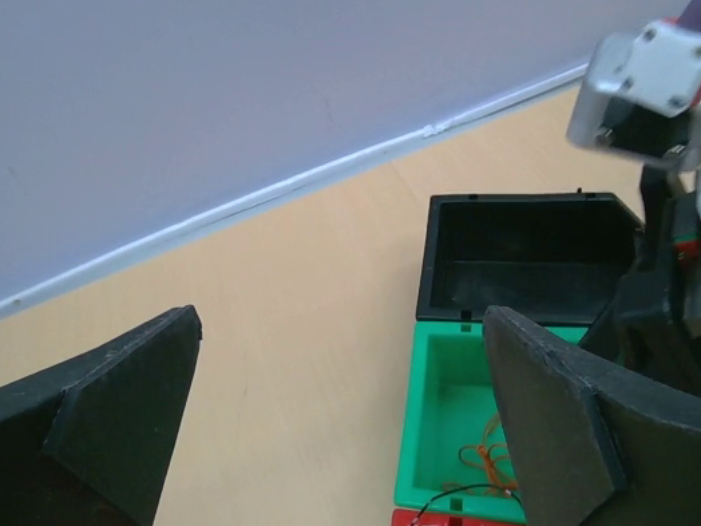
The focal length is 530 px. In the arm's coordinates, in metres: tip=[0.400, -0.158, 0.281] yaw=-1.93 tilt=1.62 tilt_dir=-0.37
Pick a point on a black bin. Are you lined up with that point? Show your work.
Black bin: at (549, 257)
Spot straight below the gripper: (412, 510)
Offset right in the picture ≈ 0.127 m
Offset up in the picture ≈ 0.214 m
Picture right, in the arm's axes = (cos(yaw), sin(yaw)) = (cos(-1.93), sin(-1.93)) = (-0.352, -0.936)
Picture up, in the arm's axes = (-sin(yaw), cos(yaw)) = (0.936, -0.352)
Move = offset right × picture right + offset up × picture up = 0.127 × (-0.352, -0.936) + 0.214 × (0.936, -0.352) = (0.156, -0.194) m
Goal = tip + move = (0.400, -0.158) + (0.156, -0.194) = (0.556, -0.352) m
Distance to move = √(0.156² + (-0.194)²) = 0.249 m
Lined up (within 0.02 m)? 0.249 ≥ 0.02, so no
